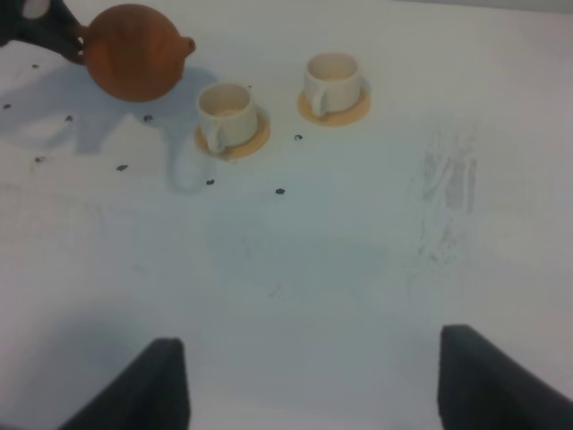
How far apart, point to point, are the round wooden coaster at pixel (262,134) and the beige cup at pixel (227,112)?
4.0 centimetres
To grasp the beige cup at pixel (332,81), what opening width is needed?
5.5 centimetres
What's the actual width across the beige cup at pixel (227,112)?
5.5 centimetres
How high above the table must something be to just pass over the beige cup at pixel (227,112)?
4.5 centimetres
